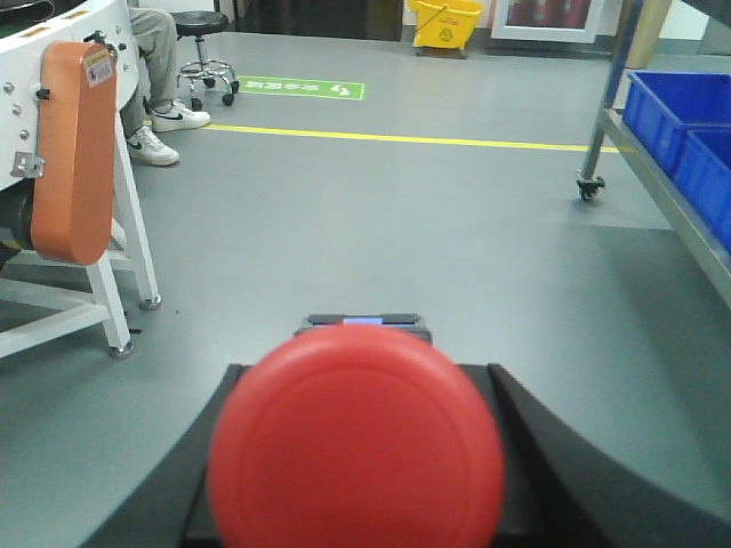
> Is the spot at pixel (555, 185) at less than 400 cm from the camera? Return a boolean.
true
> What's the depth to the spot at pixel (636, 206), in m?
2.285
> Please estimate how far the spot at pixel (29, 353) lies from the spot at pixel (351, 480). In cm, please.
173.6
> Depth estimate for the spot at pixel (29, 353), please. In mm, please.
1541
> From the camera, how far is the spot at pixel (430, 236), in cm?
205.0
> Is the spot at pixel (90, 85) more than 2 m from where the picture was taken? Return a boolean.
false
